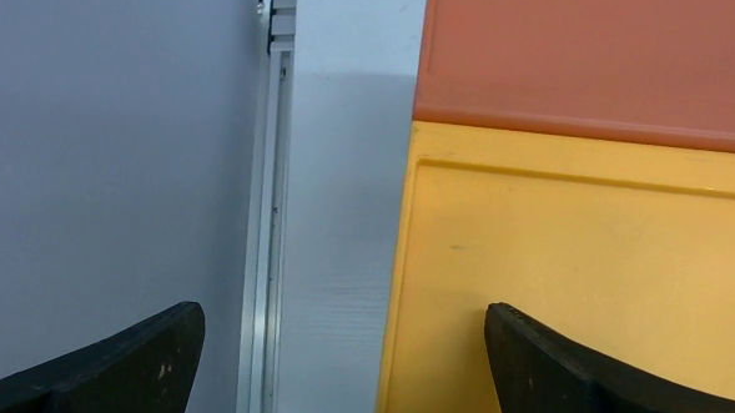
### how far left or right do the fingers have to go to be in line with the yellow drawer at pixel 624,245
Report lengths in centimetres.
9.0 right

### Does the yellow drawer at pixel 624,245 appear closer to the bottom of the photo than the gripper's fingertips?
no

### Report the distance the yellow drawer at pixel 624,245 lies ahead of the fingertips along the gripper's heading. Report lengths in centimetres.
2.0

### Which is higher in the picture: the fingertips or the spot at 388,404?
the fingertips

